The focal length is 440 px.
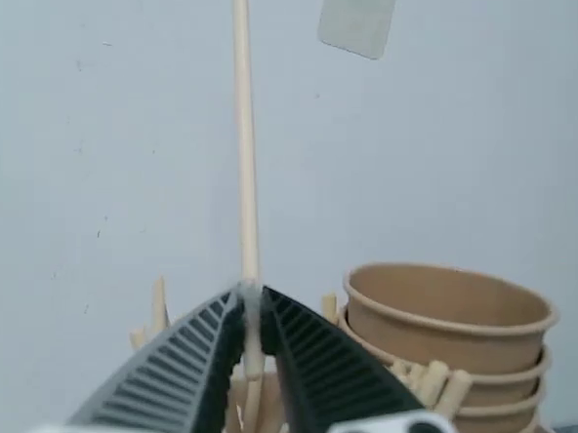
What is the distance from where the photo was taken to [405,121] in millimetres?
361

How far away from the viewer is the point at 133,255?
310 millimetres

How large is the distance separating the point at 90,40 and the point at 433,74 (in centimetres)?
25.8

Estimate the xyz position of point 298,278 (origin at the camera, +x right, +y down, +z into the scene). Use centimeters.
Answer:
(0.7, 5.0, 35.4)

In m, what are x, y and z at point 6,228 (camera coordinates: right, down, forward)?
(-0.181, 0.008, 0.281)

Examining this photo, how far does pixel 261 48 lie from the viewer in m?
0.317

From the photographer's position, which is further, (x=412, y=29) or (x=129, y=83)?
(x=412, y=29)

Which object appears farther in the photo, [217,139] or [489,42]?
[489,42]

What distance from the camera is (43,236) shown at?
0.289 meters

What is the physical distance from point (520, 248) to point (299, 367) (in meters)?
0.390

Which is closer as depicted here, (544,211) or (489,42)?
(489,42)

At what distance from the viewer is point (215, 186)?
1.058ft

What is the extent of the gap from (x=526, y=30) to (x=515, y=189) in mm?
137

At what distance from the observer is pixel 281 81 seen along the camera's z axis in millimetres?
326

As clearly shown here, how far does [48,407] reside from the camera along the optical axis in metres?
0.304

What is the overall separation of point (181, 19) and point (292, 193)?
0.145 m

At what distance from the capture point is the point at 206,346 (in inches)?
3.95

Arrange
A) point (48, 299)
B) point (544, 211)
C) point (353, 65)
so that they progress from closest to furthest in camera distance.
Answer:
point (48, 299) < point (353, 65) < point (544, 211)

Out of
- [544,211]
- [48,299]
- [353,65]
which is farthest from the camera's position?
[544,211]

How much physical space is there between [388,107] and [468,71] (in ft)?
0.262

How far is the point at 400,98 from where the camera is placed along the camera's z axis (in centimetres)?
35.6

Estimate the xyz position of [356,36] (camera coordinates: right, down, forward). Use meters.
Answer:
(0.051, -0.135, 0.333)

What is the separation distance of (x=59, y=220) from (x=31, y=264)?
0.033m
